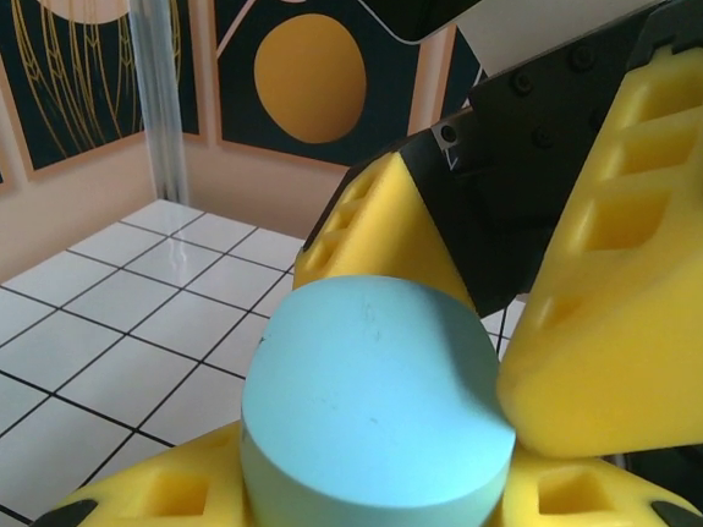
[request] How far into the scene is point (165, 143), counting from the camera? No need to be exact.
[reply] Approximately 0.82m.
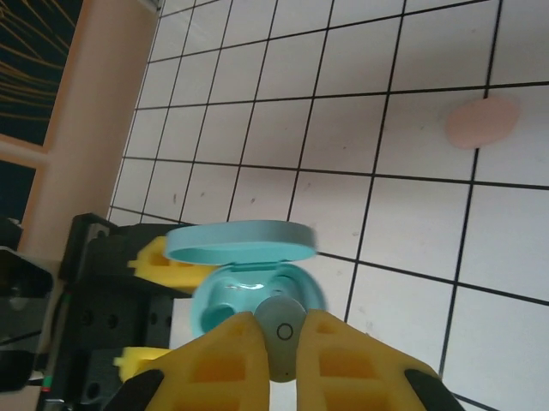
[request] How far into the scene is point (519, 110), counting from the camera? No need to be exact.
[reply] Approximately 0.32m.
